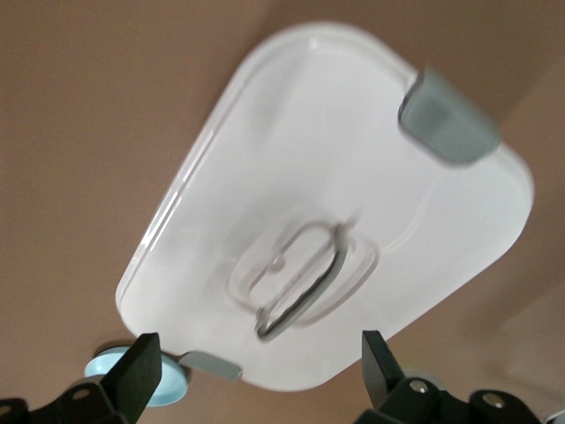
depth to the box lid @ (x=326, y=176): 0.227 m.
the box lid left or right of hand: Right.
gripper-frame vertical shift to the box lid: Up 0.077 m.
